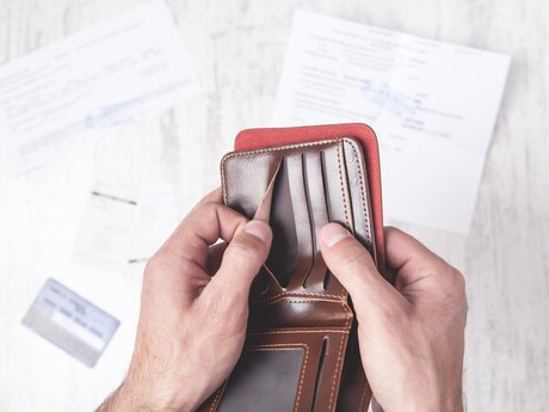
Prompt: How long is the white paper document located at (401, 109), measured along its longest visible side?
Response: 9.4 inches

Prompt: will need to grip the white paper document located at (401, 109), how wide is it
Response: 6.7 inches

